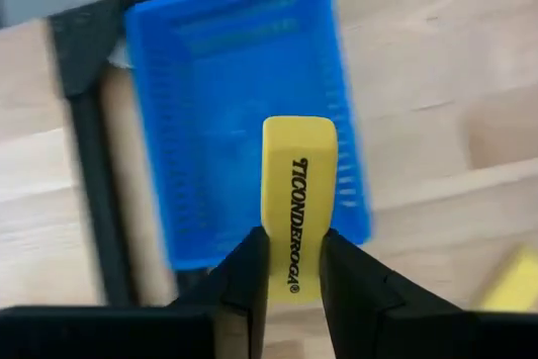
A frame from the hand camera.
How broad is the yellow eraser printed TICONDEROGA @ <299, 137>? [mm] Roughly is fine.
About 20 mm, judging by the image.
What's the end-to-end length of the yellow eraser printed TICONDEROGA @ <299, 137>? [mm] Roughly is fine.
Looks like 57 mm.
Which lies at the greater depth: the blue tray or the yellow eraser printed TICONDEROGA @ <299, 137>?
The blue tray lies farther out.
